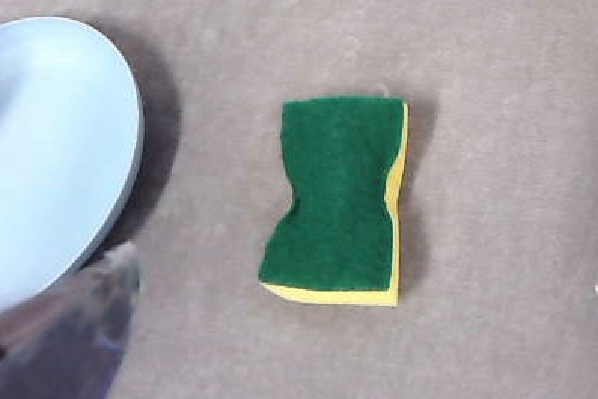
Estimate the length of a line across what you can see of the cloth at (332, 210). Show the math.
Real span ≈ 10.4 cm
Endpoints: (327, 303), (340, 97)
Apparent span = √((340 - 327)² + (303 - 97)²) = 206 px
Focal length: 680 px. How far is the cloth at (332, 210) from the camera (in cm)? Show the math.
Distance = focal length · real span / apparent span = 680 · 10.4 / 206 = 34.3 cm
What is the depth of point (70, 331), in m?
0.103
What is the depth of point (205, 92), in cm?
42.4
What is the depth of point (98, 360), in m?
0.112
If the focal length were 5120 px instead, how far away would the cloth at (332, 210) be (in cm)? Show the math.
Distance = focal length · real span / apparent span = 5120 · 10.4 / 206 = 258.5 cm
